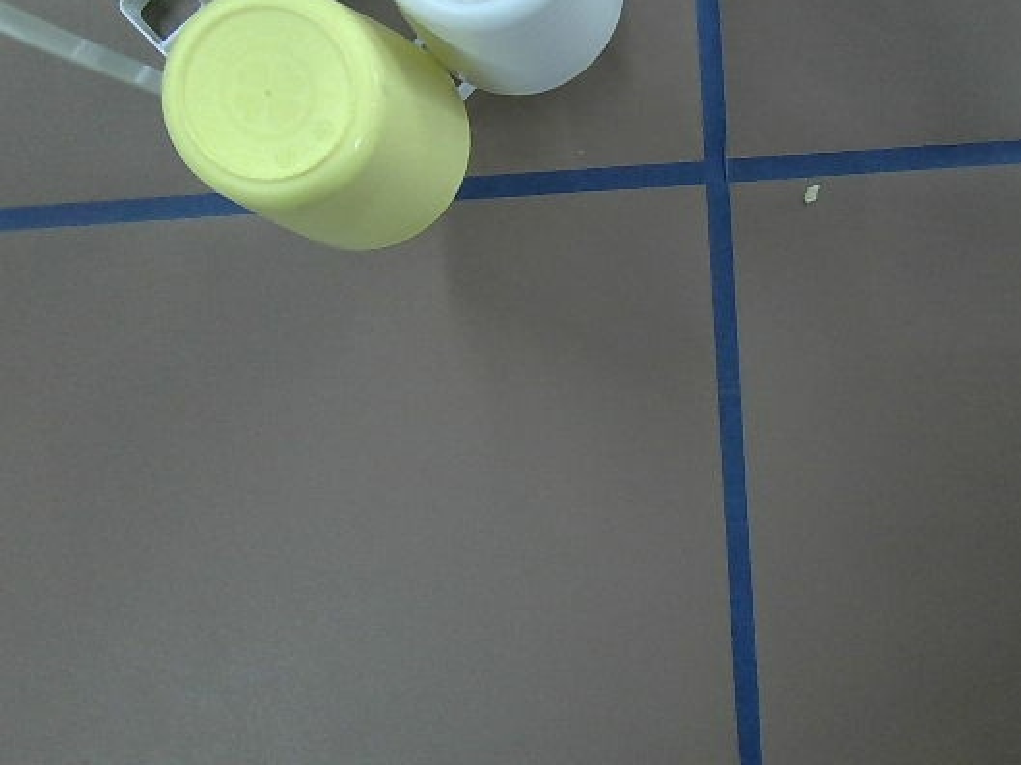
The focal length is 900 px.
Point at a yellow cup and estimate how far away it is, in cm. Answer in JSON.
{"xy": [302, 109], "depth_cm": 22.7}
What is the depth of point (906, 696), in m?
0.382
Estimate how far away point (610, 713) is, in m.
0.386
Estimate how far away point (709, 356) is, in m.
0.382
